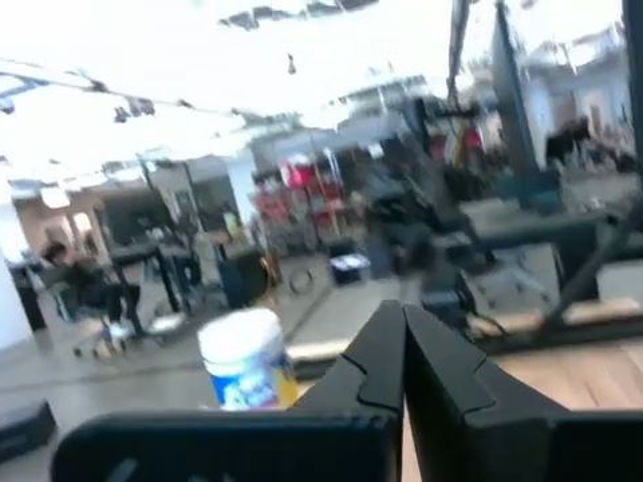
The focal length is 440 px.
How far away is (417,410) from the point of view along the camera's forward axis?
8.5 cm

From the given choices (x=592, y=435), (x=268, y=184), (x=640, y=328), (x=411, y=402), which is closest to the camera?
(x=592, y=435)

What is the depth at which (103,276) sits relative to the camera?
3997 mm

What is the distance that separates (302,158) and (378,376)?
4.774m

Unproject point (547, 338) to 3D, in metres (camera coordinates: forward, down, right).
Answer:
(0.693, 0.163, 0.379)

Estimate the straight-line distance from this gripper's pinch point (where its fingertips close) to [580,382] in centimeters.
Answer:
59.5

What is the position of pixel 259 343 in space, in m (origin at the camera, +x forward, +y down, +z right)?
(0.567, 0.132, -0.079)

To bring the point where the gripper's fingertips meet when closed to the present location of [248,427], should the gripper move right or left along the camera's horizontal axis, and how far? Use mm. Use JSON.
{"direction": "left", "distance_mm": 26}

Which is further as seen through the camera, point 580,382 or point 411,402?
point 580,382

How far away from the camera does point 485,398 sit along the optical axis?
0.059 metres

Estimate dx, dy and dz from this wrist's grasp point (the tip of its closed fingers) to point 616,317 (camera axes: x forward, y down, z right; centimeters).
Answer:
(57.7, 11.0, 47.9)

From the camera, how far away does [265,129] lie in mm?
4733

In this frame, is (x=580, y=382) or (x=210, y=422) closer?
(x=210, y=422)

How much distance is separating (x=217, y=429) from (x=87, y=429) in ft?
0.036

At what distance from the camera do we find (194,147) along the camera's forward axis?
491.2cm

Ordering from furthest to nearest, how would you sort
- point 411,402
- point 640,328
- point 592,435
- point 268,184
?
point 268,184, point 640,328, point 411,402, point 592,435

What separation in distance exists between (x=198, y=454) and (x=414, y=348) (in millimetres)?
54

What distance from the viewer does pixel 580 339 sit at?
2.165ft

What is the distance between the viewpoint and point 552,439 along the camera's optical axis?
0.117 ft

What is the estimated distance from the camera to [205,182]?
4910mm

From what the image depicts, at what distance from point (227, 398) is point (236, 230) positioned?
446.5cm

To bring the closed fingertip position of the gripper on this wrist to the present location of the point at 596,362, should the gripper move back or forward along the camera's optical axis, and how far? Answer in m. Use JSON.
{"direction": "forward", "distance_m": 0.488}

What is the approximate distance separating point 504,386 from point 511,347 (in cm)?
72.0

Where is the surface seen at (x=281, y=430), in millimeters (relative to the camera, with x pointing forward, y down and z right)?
(36, 16, -3)

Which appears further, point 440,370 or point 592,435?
point 440,370

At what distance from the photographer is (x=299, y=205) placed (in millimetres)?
4814
